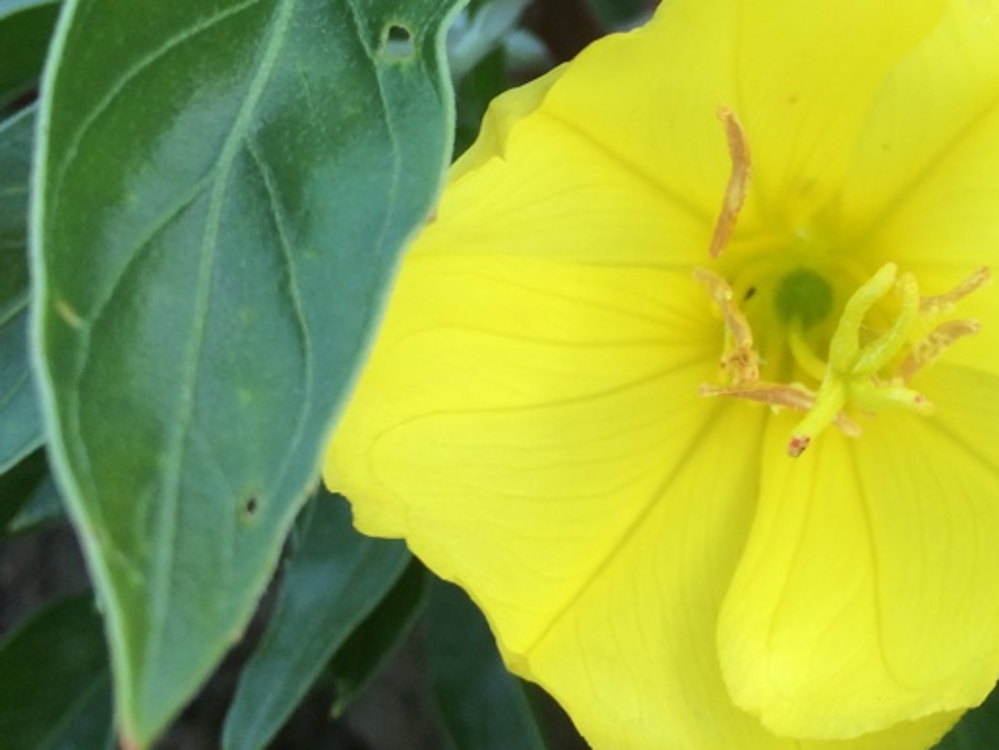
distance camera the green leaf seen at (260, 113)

The green leaf seen at (260, 113) is at a depth of 18.9 cm.

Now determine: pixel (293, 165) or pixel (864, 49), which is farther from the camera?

Between pixel (293, 165) and pixel (864, 49), the one lying at greater depth is pixel (864, 49).

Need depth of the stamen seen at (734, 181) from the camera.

The stamen seen at (734, 181) has a depth from the camera of 21.7 cm.

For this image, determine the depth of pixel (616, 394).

The estimated depth of pixel (616, 394) from the camera is 23.4 cm.

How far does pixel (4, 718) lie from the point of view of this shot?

The estimated depth of pixel (4, 718) from the camera is 28.5 cm.

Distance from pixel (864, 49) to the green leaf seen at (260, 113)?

As the crow flies, the green leaf seen at (260, 113) to pixel (864, 49) is 5.4 cm.

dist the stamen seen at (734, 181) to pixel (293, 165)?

The stamen seen at (734, 181) and pixel (293, 165) sit about 4.3 cm from each other.

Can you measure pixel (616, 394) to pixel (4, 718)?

The straight-line distance between pixel (616, 394) and pixel (4, 718) is 9.4 cm.

